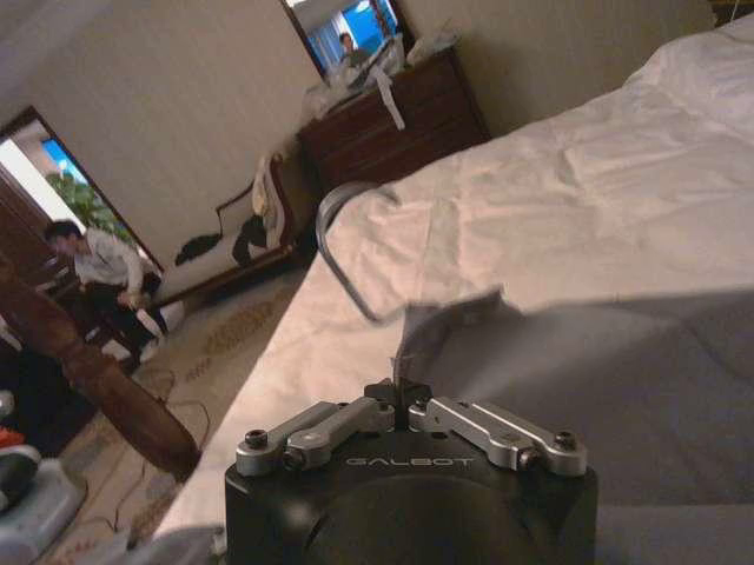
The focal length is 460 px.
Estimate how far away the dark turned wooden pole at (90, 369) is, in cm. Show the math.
True span ≈ 8.2 cm
Endpoints: (74, 386), (104, 355)
Span in the image = √((104 − 74)² + (386 − 355)²) = 43 px
Distance from the camera = focal length × true span / span in the image = 460 × 8.2 / 43 = 87.7 cm
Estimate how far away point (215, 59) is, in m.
3.525
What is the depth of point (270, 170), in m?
3.089
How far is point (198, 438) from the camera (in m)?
2.202
